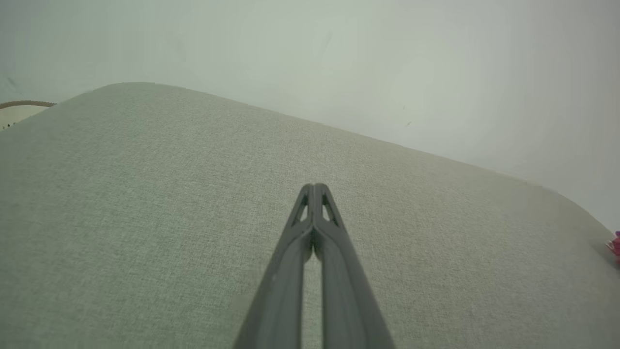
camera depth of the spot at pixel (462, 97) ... 548 mm
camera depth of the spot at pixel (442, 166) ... 411 mm
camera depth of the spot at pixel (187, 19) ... 472 mm
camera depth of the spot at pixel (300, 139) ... 342 mm
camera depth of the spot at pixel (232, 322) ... 147 mm
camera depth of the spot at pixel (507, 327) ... 192 mm
